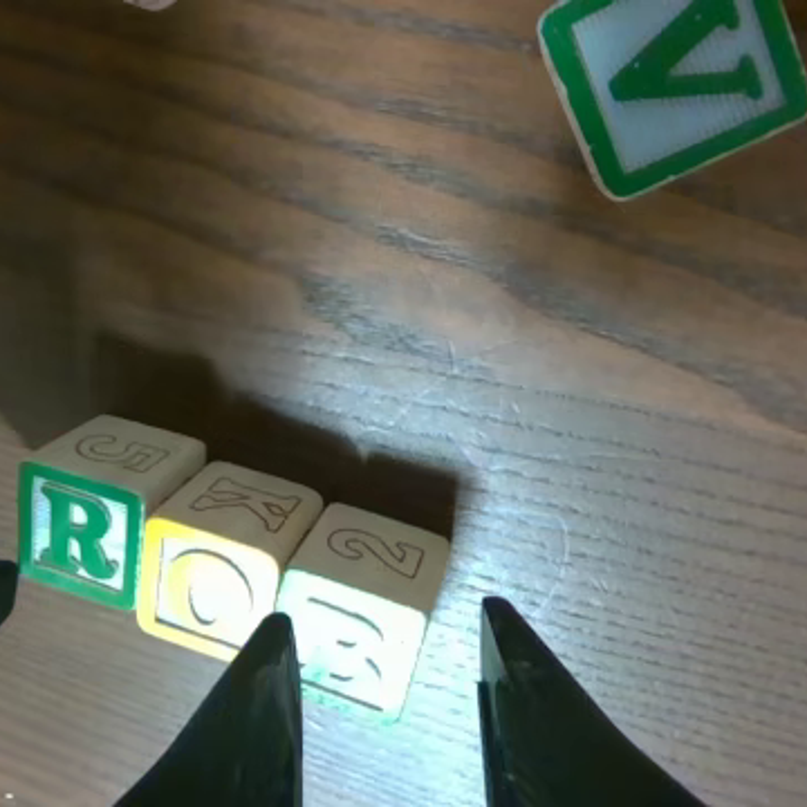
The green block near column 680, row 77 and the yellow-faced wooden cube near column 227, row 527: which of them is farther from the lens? yellow-faced wooden cube
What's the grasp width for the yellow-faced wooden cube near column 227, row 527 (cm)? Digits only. 3.0
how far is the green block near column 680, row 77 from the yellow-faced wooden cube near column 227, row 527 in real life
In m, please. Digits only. 0.112
